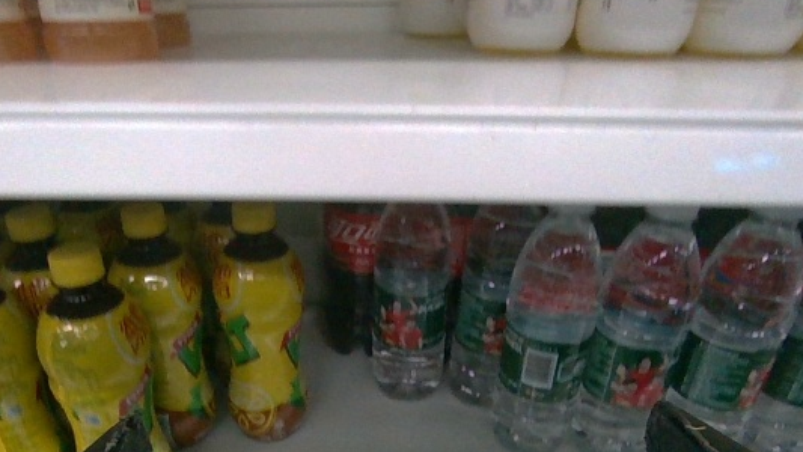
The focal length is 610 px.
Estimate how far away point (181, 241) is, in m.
0.473
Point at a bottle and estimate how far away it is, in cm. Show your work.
Position in the image: (651, 284)
Endpoints: (599, 318), (680, 345)
Apparent size = sqrt((680 - 599)^2 + (345 - 318)^2) = 85 px
Actual size ≈ 5.7 cm
Distance = focal length * actual size / apparent size = 610 * 5.7 / 85 = 40.9 cm
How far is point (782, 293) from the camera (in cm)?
40.4
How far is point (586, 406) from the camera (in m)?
0.475
